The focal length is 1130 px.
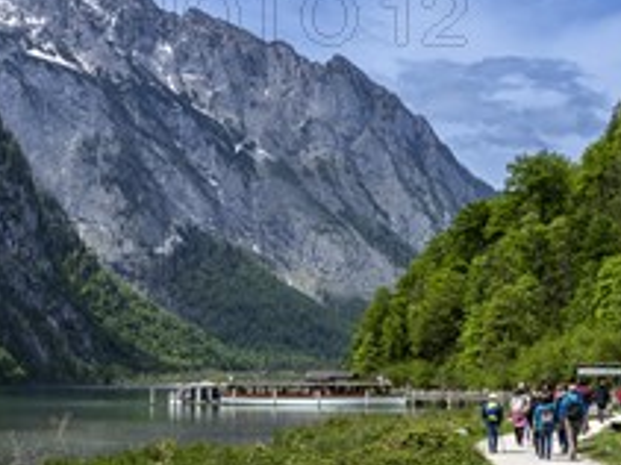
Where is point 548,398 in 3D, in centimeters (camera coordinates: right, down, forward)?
(991, 691, 4666)

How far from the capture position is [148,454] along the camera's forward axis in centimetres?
4472

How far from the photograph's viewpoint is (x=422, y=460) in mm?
35890

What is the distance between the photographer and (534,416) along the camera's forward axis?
147 feet

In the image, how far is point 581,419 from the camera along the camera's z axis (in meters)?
44.6

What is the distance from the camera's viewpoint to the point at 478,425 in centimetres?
6168

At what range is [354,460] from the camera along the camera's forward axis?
3379cm

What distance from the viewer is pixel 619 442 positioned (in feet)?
153

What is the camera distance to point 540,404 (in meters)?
45.2

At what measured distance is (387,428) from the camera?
2121 inches
